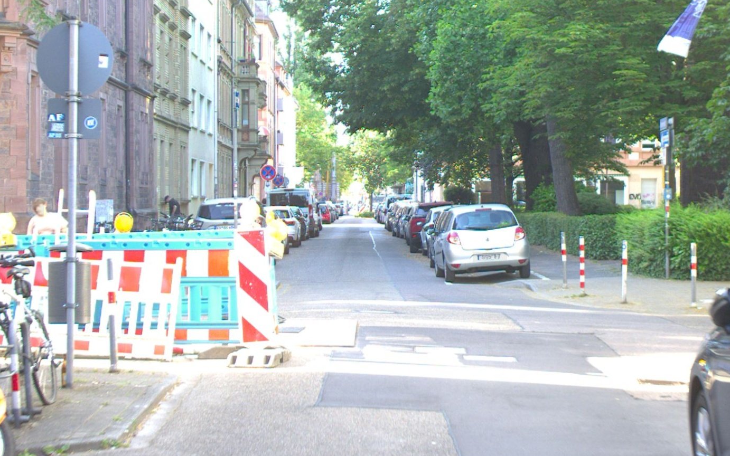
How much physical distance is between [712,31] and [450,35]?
47.5 feet

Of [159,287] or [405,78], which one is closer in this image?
[159,287]

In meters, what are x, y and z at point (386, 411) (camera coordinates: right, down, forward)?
(0.15, 1.30, 12.89)

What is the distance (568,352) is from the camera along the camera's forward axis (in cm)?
1818

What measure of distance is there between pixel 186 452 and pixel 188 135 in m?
52.0

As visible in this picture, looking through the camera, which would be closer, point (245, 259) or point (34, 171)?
point (245, 259)

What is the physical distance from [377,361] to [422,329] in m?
3.31

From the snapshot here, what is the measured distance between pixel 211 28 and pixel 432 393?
58.3 metres

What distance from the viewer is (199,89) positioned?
65937 millimetres

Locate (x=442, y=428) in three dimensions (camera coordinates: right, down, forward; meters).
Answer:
(0.52, 1.34, 12.16)

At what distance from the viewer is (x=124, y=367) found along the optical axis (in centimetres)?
1600

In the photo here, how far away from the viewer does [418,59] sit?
64.1 m

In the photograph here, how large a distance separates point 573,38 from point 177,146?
22.1 metres

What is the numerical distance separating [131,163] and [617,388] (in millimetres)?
34315

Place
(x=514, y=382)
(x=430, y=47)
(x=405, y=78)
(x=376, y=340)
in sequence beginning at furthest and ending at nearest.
(x=405, y=78) > (x=430, y=47) > (x=376, y=340) > (x=514, y=382)

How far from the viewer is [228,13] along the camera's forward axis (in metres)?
79.3

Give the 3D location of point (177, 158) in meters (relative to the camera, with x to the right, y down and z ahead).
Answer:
(-6.10, -2.27, 58.89)

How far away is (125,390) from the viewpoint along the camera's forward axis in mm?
13786

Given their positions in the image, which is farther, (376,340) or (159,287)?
(376,340)

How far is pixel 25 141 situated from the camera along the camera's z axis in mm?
34462

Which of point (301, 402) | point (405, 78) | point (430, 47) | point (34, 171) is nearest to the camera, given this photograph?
point (301, 402)

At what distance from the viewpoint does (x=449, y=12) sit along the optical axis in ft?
174

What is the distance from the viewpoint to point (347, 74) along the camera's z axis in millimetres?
75685
